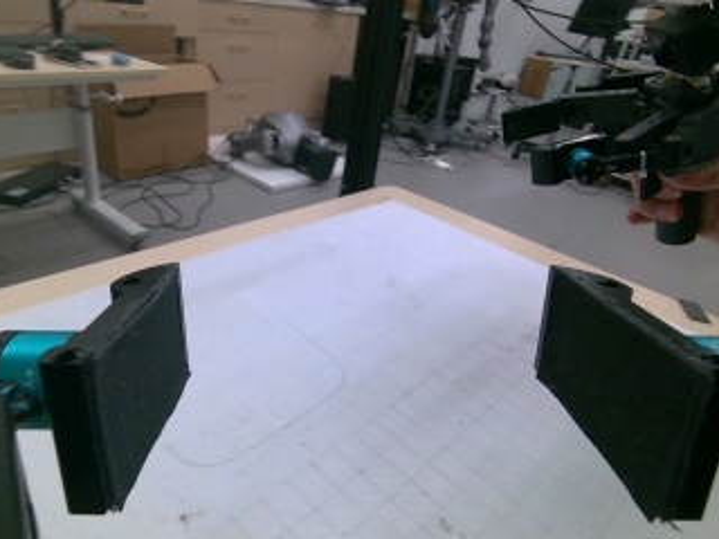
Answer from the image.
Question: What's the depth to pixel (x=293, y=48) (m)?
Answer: 3.14 m

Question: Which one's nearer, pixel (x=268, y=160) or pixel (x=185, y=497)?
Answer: pixel (x=185, y=497)

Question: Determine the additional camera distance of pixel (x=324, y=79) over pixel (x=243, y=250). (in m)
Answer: 2.91 m

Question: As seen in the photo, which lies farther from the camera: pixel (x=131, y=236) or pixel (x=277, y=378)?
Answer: pixel (x=131, y=236)

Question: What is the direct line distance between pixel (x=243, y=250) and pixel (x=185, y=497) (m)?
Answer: 0.30 m

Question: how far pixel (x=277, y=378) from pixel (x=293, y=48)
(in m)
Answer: 3.19 m

